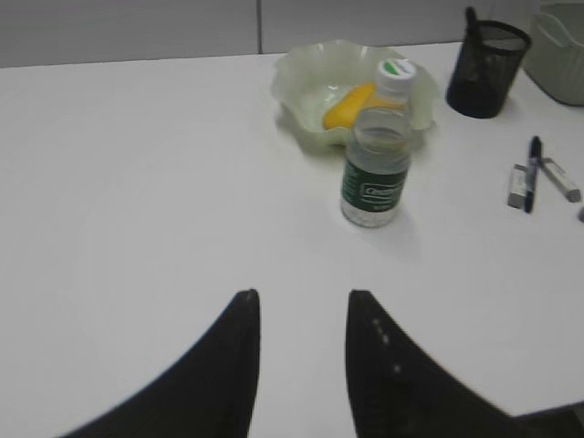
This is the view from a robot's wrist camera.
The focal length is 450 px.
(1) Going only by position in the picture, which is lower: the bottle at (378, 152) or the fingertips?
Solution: In the picture, the fingertips appear lower than the bottle at (378, 152).
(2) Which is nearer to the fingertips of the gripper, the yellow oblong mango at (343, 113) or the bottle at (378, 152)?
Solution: The bottle sits closer.
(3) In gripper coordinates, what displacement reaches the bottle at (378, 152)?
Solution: Go 0.072 m to the right, 0.029 m down and 0.287 m forward.
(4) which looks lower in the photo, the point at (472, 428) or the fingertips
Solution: In the photo, the point at (472, 428) appears lower than the fingertips.
